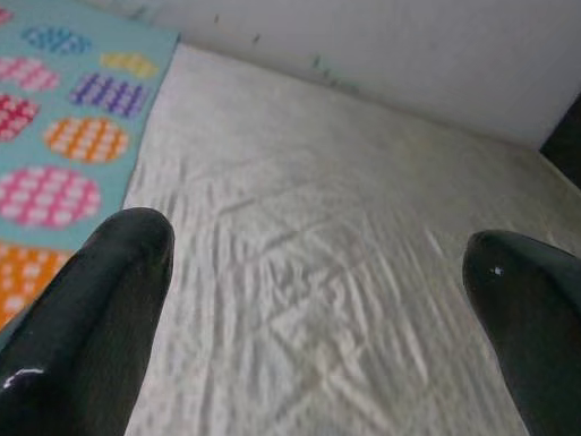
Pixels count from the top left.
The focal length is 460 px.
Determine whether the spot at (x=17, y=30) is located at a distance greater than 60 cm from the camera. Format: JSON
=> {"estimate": true}
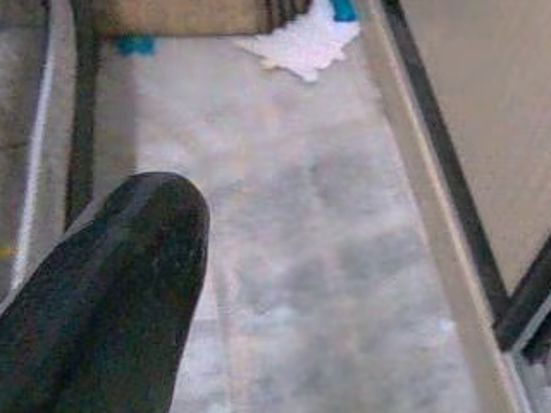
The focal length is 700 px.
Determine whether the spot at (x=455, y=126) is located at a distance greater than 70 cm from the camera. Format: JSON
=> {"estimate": true}
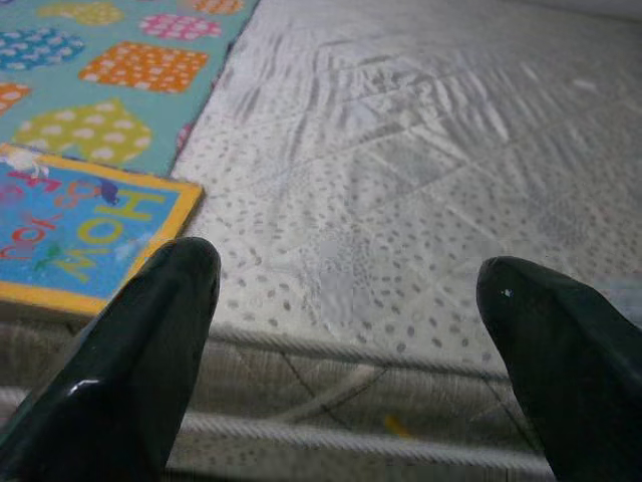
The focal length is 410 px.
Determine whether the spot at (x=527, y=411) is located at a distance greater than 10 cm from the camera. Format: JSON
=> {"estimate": false}
